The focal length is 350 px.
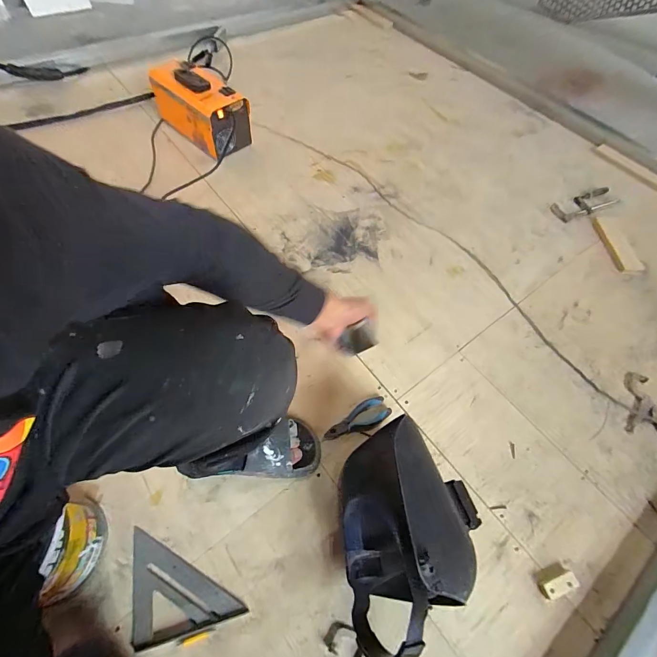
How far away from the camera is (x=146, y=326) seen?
1.050 ft

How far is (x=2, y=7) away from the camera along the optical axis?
152.9 centimetres

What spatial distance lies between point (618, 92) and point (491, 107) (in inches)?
30.53

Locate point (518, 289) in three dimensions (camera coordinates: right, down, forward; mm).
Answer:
(521, -107, 949)

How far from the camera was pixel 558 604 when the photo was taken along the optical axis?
61.3cm

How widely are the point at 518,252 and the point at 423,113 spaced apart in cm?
75.1

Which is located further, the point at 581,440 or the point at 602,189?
the point at 602,189

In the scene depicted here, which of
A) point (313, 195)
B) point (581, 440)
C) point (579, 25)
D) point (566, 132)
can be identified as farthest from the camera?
point (579, 25)

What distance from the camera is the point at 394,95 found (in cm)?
144.1

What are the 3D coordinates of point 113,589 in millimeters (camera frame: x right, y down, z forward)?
(-363, 441, 583)

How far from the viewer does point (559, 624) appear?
0.60 meters

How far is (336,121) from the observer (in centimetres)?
137.9

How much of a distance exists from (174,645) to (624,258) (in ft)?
4.57

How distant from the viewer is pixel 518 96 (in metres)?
1.39

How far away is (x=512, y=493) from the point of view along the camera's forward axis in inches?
27.72

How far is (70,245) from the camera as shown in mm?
263

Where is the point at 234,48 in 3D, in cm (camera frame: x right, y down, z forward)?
(-41.9, -125.3, 154.5)

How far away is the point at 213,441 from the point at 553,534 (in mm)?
721

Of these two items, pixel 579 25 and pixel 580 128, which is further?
pixel 579 25

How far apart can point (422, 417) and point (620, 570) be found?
44.7 centimetres

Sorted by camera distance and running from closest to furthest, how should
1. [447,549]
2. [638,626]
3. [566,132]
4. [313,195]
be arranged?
[447,549]
[638,626]
[313,195]
[566,132]

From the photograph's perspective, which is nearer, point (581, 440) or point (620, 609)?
point (620, 609)

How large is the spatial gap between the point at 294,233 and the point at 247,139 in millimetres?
421
